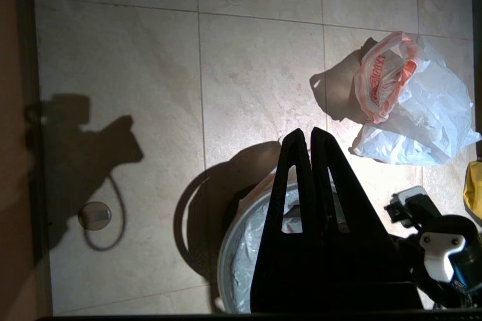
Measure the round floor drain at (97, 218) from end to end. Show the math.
True span ≈ 6.0 cm
Edge pixels: (84, 205), (105, 226)
Span in the image = √((105 − 84)² + (226 − 205)²) = 30 px
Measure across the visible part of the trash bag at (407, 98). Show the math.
True span ≈ 26.1 cm
Edge pixels: (357, 98), (469, 98)
Span in the image = 469 − 357 = 112 px
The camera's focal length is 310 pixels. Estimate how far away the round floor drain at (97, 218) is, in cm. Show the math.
Distance from the camera = focal length × true span ÷ span in the image = 310 × 6.0 ÷ 30 = 62.0 cm
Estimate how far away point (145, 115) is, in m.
0.674
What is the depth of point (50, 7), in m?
0.621
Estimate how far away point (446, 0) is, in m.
0.926
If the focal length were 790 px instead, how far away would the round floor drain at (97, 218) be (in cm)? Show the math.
Distance from the camera = focal length × true span ÷ span in the image = 790 × 6.0 ÷ 30 = 158.0 cm
